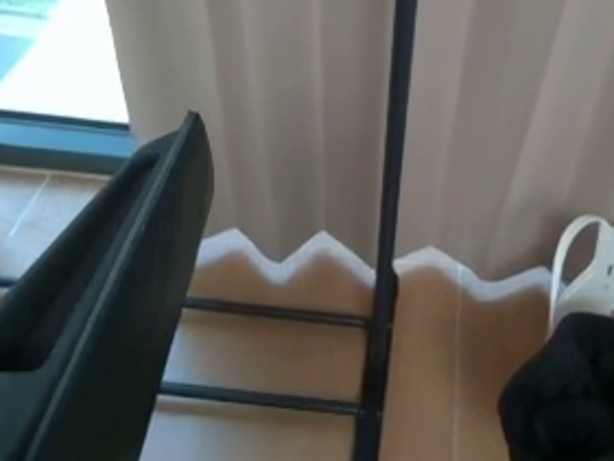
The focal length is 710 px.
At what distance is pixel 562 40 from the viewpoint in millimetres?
997

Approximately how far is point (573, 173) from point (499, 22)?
31.3cm

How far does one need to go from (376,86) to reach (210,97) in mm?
263

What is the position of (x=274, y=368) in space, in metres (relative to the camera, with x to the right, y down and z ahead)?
(-0.050, 0.239, 1.281)

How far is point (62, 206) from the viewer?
1583 millimetres

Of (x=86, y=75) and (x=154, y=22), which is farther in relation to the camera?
(x=86, y=75)

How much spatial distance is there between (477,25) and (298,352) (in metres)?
0.657

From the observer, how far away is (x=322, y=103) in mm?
1152

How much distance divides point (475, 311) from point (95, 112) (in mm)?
904

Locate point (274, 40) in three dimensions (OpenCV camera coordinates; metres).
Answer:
(-0.045, -0.284, 1.054)

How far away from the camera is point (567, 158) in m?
1.139

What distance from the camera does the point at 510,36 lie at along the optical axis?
1.015 meters

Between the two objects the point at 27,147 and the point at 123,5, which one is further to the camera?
the point at 27,147

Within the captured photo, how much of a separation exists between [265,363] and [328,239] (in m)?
0.272

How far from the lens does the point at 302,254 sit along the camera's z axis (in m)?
1.435

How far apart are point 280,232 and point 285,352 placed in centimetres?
21.7

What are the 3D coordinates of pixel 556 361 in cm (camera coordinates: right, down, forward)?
(30.3, 16.0, 83.4)

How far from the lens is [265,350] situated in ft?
4.306

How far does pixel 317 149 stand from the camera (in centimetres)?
121.3

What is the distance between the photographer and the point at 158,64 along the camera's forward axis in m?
1.092
